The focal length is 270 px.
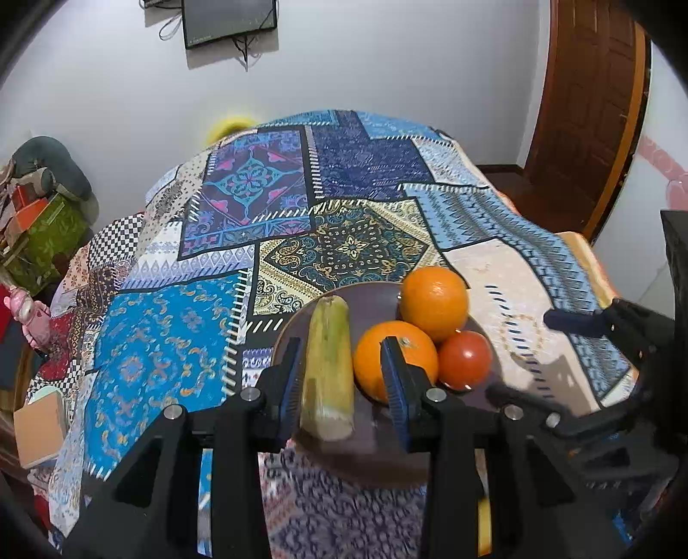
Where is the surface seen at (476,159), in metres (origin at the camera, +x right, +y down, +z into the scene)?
(0.979, -0.879, 1.659)

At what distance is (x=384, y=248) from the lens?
0.32 m

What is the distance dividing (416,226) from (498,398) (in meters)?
0.28

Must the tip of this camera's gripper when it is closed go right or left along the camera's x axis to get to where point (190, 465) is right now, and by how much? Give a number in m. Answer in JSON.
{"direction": "left", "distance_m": 0.044}

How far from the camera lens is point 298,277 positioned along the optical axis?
284mm

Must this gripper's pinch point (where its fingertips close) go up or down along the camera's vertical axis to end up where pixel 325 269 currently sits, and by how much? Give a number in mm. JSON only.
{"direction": "up", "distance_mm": 44}

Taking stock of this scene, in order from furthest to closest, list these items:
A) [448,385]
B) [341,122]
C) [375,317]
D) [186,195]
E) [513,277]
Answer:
1. [341,122]
2. [186,195]
3. [513,277]
4. [375,317]
5. [448,385]

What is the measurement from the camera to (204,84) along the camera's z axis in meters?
0.82

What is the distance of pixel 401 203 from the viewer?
1.253 feet

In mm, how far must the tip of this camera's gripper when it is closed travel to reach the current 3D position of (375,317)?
114

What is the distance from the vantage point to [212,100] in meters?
0.89

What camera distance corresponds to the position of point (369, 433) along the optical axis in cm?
16.9

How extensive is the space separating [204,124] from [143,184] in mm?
444

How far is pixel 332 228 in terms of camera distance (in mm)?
342

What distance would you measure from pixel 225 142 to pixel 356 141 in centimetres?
27.2

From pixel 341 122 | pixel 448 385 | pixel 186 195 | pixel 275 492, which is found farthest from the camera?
pixel 341 122

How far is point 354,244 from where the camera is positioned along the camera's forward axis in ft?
1.06

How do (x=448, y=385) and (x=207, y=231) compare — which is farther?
(x=207, y=231)

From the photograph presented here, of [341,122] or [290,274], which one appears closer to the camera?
[290,274]

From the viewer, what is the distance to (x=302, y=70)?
93.6cm

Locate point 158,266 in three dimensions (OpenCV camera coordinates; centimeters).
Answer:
(-26.6, -1.6, 30.9)

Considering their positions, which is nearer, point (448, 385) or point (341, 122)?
point (448, 385)

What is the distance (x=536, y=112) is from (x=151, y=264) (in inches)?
94.89

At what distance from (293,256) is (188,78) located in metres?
1.15

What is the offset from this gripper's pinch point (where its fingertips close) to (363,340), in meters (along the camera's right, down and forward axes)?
(0.014, 0.011, 0.056)

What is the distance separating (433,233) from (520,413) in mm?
318

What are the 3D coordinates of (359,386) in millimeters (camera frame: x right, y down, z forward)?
(12, 87, 199)
